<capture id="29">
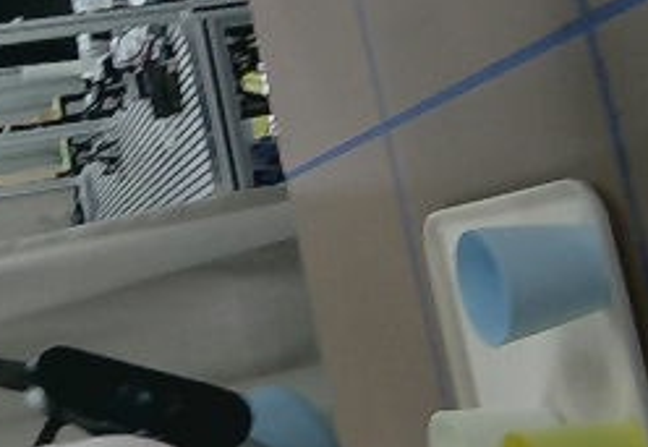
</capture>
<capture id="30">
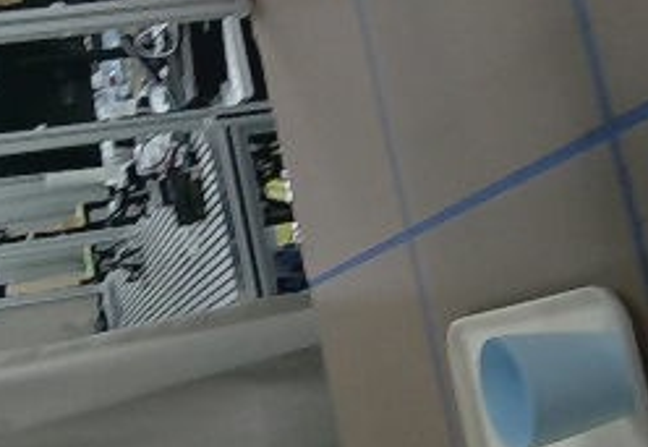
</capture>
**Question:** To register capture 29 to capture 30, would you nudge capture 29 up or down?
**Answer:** down

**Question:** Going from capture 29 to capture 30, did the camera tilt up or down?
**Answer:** up

